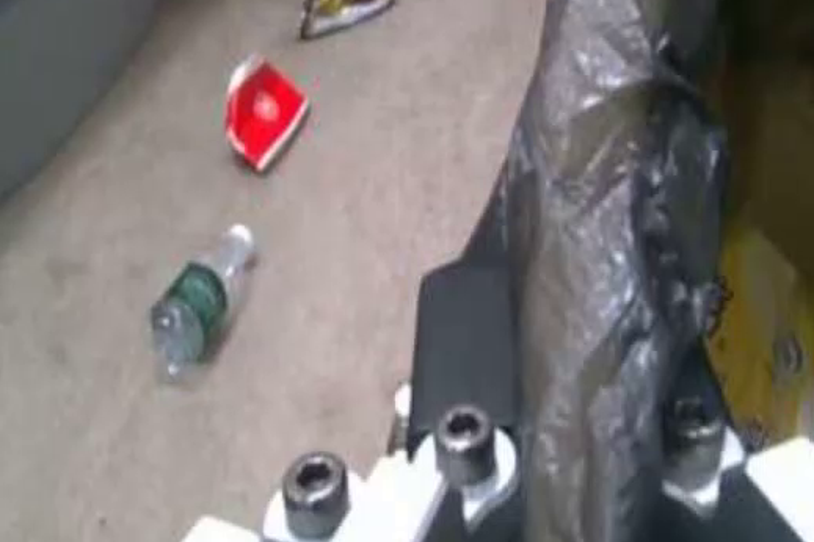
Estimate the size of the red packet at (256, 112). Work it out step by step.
Real span ≈ 11.5 cm
Endpoints: (231, 141), (288, 78)
Span in pixels = √((288 − 231)² + (141 − 78)²) = 85 px
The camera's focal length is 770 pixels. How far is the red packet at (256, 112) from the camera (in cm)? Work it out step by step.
Depth = focal length × real span / span in pixels = 770 × 11.5 / 85 = 104.2 cm
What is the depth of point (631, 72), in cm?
11.7
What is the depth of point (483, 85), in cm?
117.9
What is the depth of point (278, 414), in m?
0.722
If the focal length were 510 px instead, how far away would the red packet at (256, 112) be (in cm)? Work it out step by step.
Depth = focal length × real span / span in pixels = 510 × 11.5 / 85 = 69.0 cm
